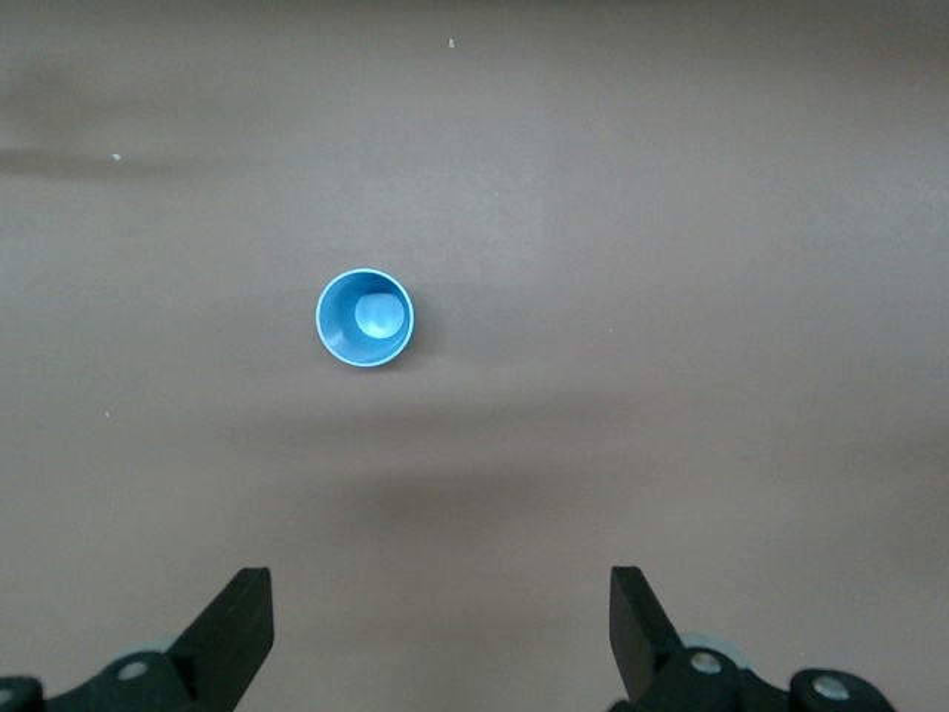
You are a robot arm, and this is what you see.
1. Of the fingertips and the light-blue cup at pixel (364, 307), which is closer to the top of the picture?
the light-blue cup at pixel (364, 307)
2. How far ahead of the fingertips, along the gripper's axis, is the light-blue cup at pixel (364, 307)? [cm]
39.7
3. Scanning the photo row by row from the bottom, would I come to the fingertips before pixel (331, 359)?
yes
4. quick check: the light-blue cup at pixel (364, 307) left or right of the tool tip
left
